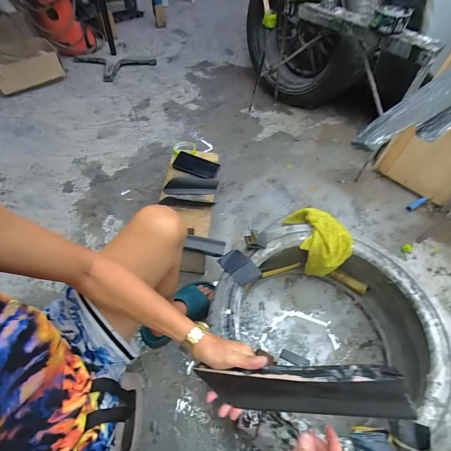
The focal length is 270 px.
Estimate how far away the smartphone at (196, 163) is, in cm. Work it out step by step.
Edge pixels: (174, 158), (217, 173)
Actual span across the line of sight ≈ 16.7 cm
Span in pixels = √((217 - 174)² + (173 - 158)²) = 46 px
Distance from the camera = focal length · actual span / span in pixels = 270 · 16.7 / 46 = 98.0 cm
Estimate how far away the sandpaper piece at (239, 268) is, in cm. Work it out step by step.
Edge pixels: (226, 253), (252, 282)
Actual span across the line of sight ≈ 10.5 cm
Span in pixels = √((252 - 226)² + (282 - 253)²) = 39 px
Distance from the camera = focal length · actual span / span in pixels = 270 · 10.5 / 39 = 72.7 cm
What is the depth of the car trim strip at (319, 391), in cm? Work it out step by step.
Edge pixels: (203, 381), (407, 392)
Actual span across the line of sight ≈ 27.6 cm
Span in pixels = √((407 - 203)² + (392 - 381)²) = 204 px
Distance from the camera = focal length · actual span / span in pixels = 270 · 27.6 / 204 = 36.5 cm
